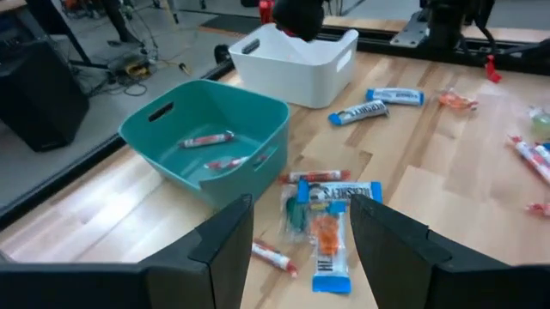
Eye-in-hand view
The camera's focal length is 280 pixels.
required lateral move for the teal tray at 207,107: Left.
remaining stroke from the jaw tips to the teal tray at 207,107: 33.7 cm.
